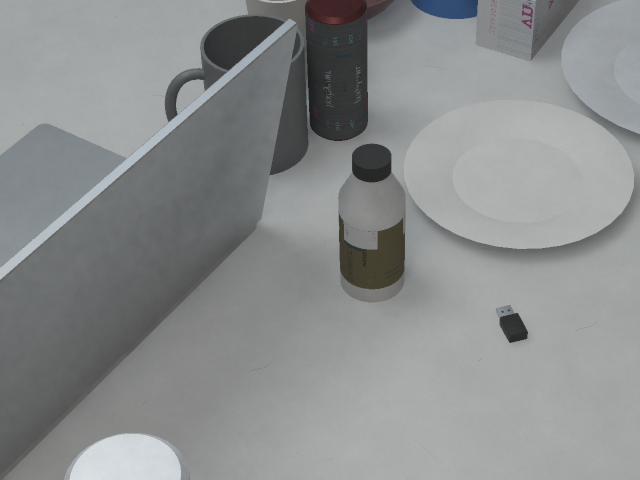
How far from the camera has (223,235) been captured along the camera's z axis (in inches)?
46.29

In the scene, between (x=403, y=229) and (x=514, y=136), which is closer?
(x=403, y=229)

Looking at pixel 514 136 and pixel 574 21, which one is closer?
pixel 514 136

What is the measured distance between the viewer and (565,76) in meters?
1.356

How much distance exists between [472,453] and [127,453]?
0.359 m

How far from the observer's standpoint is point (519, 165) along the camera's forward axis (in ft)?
4.206

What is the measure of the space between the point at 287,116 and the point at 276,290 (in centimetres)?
16.3

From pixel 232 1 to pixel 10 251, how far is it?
41.1 cm

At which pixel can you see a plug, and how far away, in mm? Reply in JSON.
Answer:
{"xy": [511, 324], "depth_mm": 1136}

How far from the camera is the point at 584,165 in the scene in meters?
1.277

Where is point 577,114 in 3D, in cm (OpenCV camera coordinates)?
(23.2, -11.3, 131.6)

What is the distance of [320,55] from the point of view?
1.255 meters

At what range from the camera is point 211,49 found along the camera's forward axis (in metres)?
1.270

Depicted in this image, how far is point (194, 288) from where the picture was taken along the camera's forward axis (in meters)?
1.183

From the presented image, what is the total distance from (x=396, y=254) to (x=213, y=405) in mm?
186

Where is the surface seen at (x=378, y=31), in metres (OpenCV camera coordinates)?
(0.058, -0.206, 1.442)

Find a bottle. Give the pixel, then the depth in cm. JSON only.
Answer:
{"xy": [372, 227], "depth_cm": 111.5}

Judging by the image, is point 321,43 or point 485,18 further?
point 485,18

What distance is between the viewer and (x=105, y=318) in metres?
1.054
